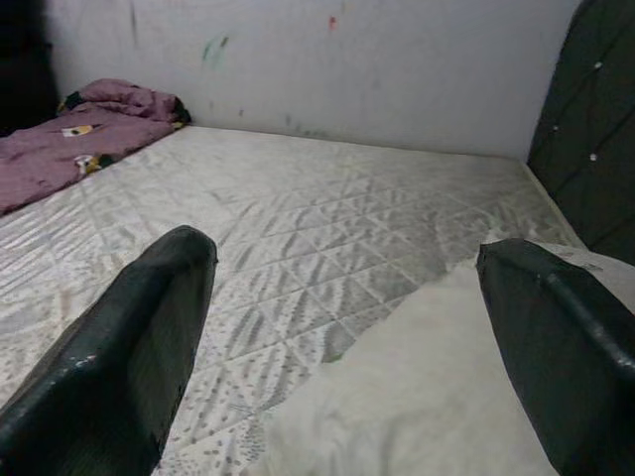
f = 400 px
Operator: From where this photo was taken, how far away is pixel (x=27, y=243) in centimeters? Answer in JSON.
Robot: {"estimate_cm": 84.1}
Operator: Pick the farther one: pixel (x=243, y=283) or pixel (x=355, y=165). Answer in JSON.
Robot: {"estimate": "pixel (x=355, y=165)"}
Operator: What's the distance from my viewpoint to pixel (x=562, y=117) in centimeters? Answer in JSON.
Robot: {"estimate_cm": 112.8}
